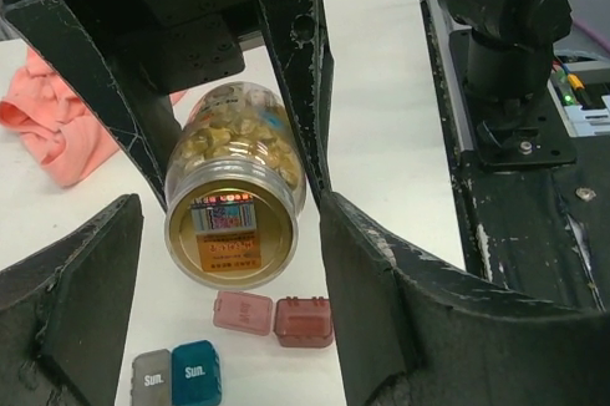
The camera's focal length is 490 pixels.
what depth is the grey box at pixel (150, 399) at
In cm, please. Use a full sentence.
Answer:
In camera coordinates, the grey box at pixel (150, 399) has a depth of 30.5 cm.
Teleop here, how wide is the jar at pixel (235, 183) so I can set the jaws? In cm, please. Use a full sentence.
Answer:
The jar at pixel (235, 183) is approximately 4.8 cm in width.
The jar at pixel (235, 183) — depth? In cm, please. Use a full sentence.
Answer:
The jar at pixel (235, 183) is at a depth of 13.9 cm.
